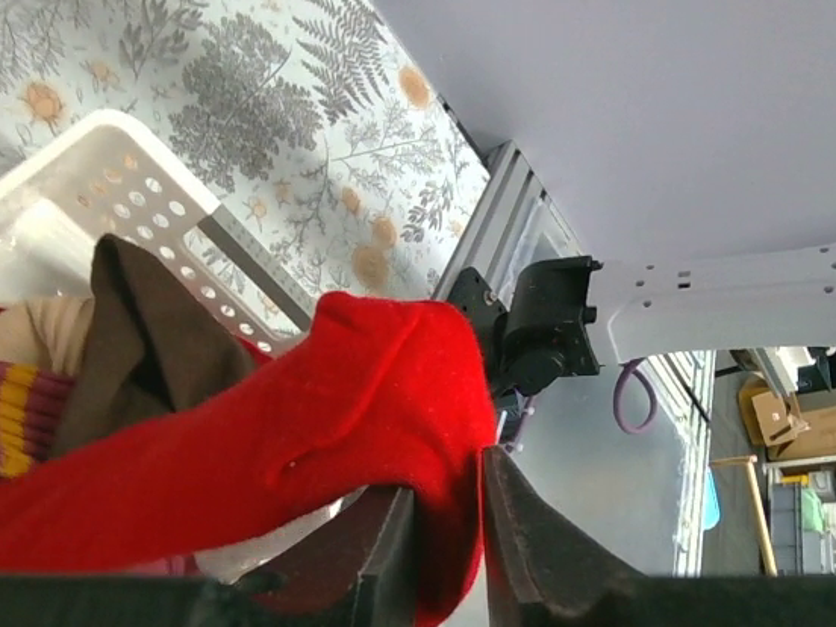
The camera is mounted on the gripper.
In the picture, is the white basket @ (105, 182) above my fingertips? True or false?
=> true
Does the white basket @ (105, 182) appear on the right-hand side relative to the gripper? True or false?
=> false
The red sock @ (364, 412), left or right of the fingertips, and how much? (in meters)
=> left by 0.018 m
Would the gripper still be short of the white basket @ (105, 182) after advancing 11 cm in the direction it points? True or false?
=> true
